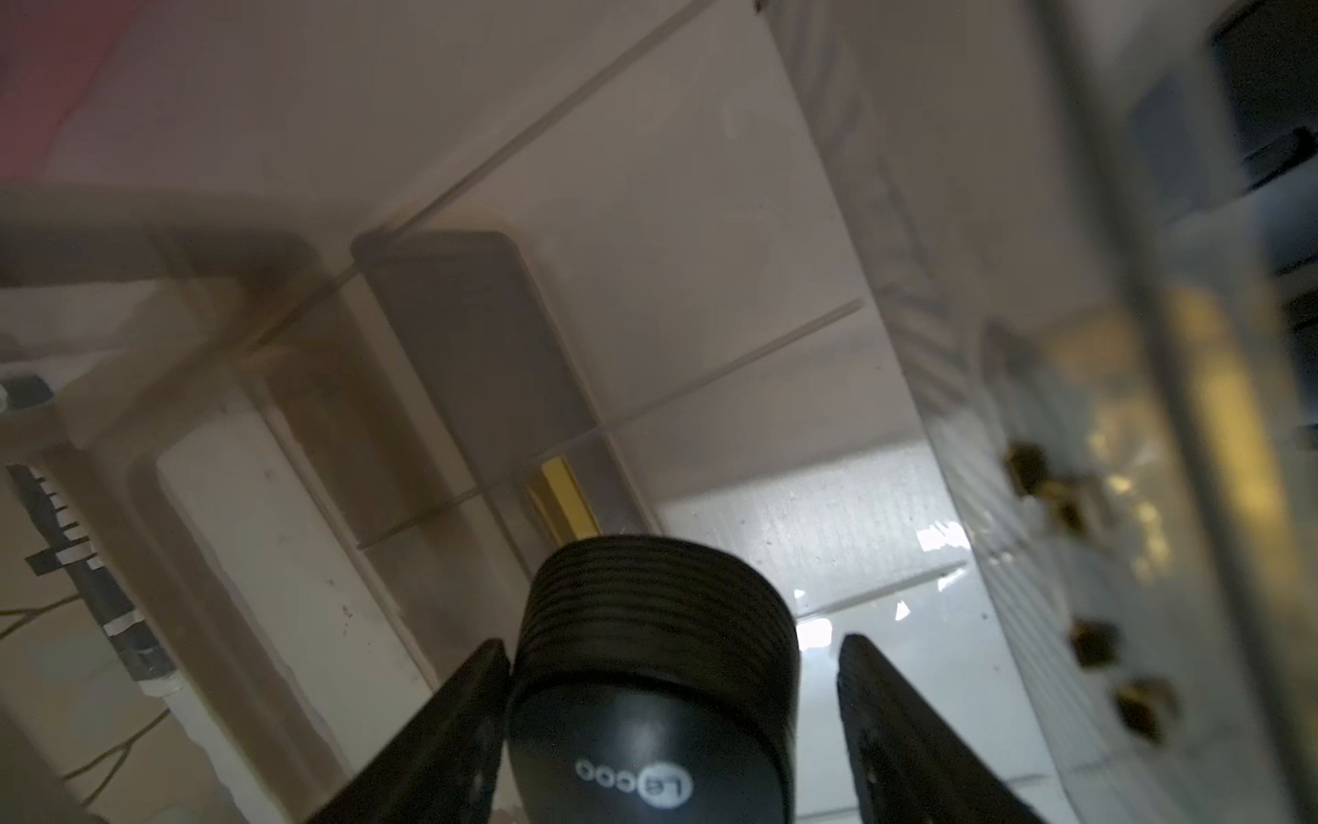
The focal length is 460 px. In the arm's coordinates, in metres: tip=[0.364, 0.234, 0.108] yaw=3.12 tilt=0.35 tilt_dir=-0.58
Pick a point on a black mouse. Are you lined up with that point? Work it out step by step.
Black mouse: at (657, 684)
Spot straight below the gripper: (668, 669)
Error right in the picture: about 0.004 m
Error up in the picture: about 0.016 m (measured parallel to the ground, though from here the point appears below the landing spot)
Picture right, in the arm's axes = (cos(yaw), sin(yaw)) = (cos(3.12), sin(3.12)) = (-1.000, 0.022)
Picture up, in the arm's axes = (-sin(yaw), cos(yaw)) = (-0.022, -1.000)
Move = error right * picture right + error up * picture up = 0.004 * (-1.000, 0.022) + 0.016 * (-0.022, -1.000) = (-0.004, -0.016) m
New position = tip + move = (0.364, 0.234) + (-0.004, -0.016) = (0.360, 0.218) m
Length of the move = sqrt((-0.004)^2 + (-0.016)^2) = 0.016 m
Lined up (within 0.02 m)? 0.016 < 0.02, so yes
